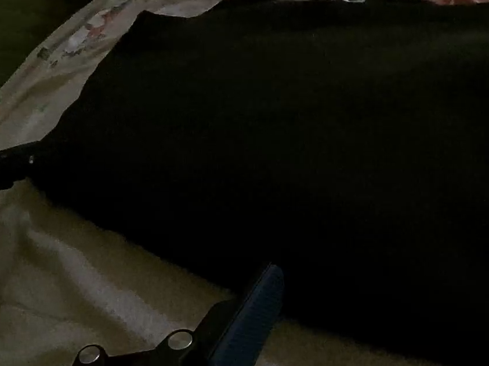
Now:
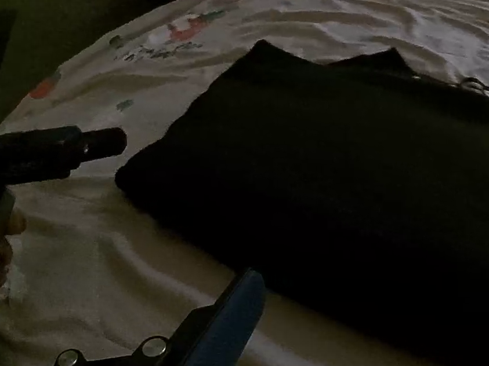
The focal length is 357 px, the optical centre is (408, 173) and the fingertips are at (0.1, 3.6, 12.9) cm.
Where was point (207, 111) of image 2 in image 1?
[101, 91]
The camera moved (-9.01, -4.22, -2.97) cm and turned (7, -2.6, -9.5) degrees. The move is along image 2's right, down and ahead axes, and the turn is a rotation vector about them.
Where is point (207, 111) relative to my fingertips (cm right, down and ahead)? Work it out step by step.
In image 1: (101, 91)
Lens distortion: too large to triangulate
Depth ≈ 27.9 cm
Right of the camera ≈ -18.0 cm
Down from the camera ≈ -5.6 cm
Offset = (right, down, depth) - fingertips = (-18.0, -5.6, 27.9) - (0.1, 3.6, 12.9) = (-18.1, -9.2, 15.0) cm
Would closing now pinch that exact spot? no
